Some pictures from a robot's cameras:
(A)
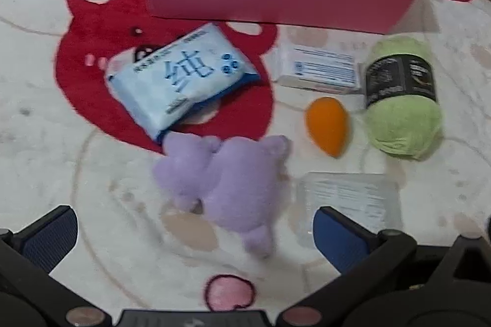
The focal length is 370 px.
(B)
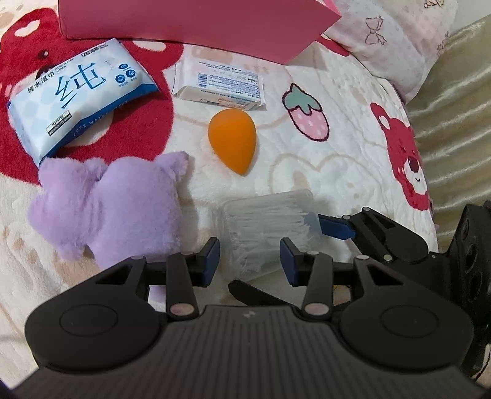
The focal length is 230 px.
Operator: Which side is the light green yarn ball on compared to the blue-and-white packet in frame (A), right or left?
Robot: Right.
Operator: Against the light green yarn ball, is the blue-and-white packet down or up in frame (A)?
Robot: Up.
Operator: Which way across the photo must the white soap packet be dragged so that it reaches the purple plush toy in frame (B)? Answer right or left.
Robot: Left.
